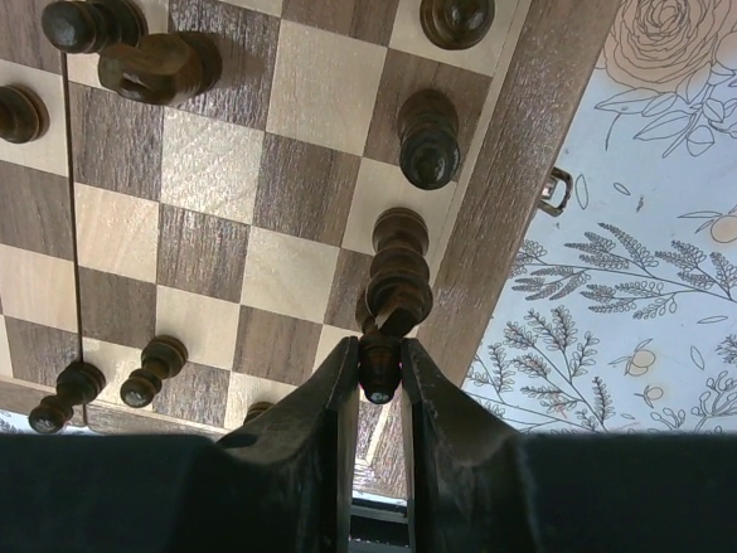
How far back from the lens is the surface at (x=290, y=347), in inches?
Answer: 7.2 inches.
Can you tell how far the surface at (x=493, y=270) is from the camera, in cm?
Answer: 16.2 centimeters.
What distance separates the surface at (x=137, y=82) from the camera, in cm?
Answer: 10.7 centimeters.
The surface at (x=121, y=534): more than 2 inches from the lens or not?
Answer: No.
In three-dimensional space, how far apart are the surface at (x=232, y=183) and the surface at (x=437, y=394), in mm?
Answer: 96 millimeters.
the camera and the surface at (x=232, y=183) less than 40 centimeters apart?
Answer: Yes.
